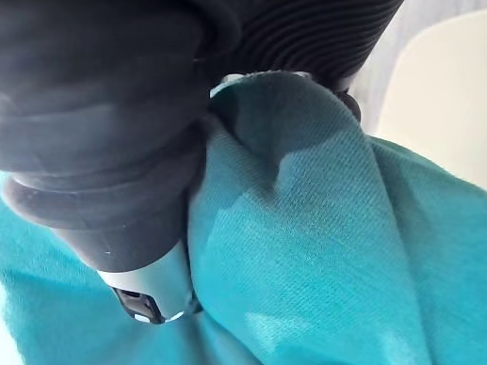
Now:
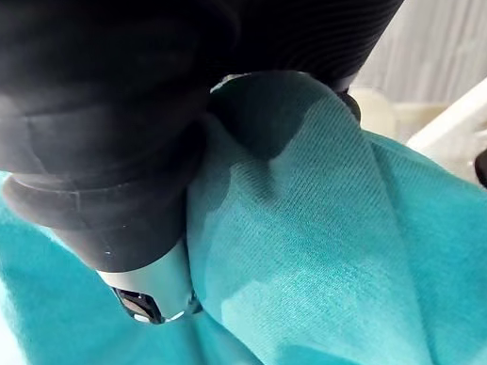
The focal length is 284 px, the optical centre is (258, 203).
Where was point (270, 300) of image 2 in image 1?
moved
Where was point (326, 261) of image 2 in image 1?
moved
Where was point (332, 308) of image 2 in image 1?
moved
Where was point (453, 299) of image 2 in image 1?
moved
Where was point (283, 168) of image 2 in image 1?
moved
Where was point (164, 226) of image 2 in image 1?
on the gripper
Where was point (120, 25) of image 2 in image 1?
on the gripper
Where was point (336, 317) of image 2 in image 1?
moved
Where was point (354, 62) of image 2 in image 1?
on the gripper
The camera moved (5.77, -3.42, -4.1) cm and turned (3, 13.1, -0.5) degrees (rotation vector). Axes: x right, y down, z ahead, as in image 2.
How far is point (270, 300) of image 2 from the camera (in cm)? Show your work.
Same point in image 1: it moved, so can't triangulate
Depth ≈ 6.7 cm
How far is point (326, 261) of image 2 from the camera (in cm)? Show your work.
Same point in image 1: it moved, so can't triangulate
Depth ≈ 6.1 cm
